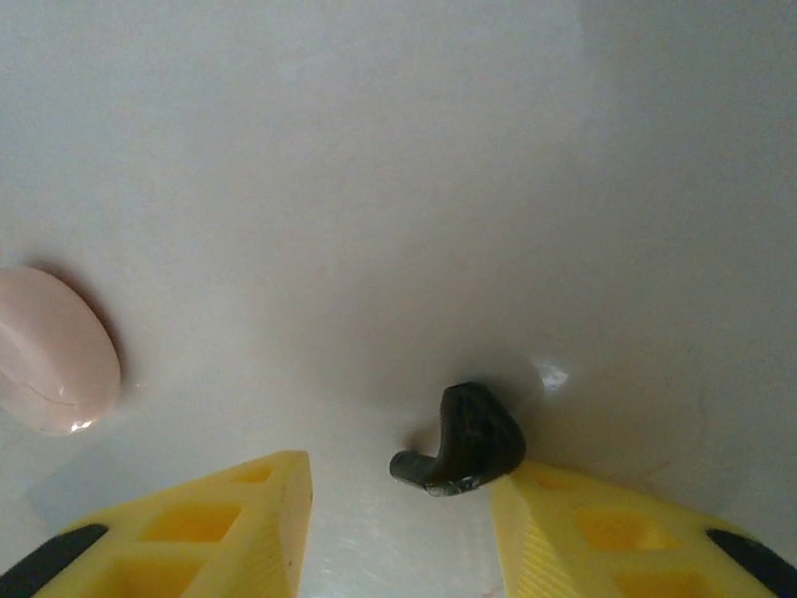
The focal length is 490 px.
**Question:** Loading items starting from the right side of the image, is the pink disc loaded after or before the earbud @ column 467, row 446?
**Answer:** After

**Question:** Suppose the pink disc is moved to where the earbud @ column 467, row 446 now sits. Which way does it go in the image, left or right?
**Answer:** Right

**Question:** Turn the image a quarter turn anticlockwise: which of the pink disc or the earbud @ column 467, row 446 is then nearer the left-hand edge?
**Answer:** The pink disc

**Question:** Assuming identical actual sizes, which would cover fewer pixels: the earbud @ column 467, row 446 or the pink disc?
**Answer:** The pink disc

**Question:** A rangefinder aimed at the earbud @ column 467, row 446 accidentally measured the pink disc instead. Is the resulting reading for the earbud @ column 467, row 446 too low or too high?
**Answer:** Too high

